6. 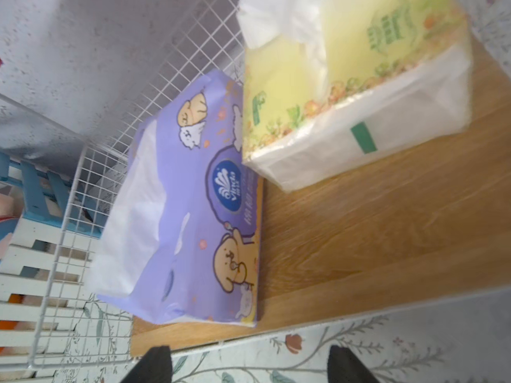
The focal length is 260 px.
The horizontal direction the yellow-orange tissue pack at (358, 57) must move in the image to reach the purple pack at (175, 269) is left.
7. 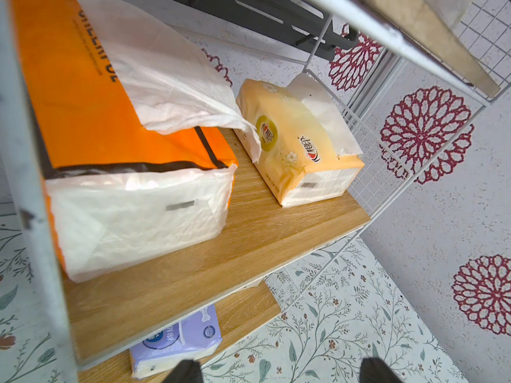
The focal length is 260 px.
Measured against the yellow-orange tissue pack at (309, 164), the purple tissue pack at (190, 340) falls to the left in the image.
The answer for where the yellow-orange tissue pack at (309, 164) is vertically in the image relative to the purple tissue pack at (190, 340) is up.
